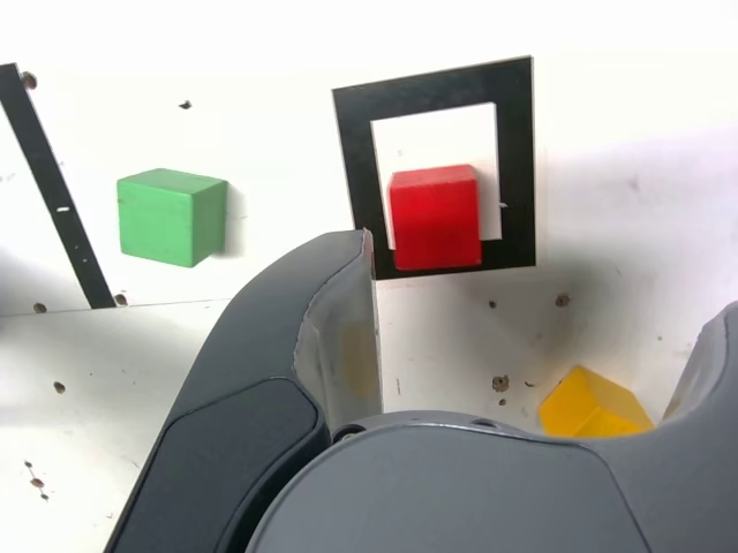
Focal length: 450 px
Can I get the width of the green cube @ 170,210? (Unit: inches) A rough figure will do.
The estimated width of the green cube @ 170,210 is 2 inches.

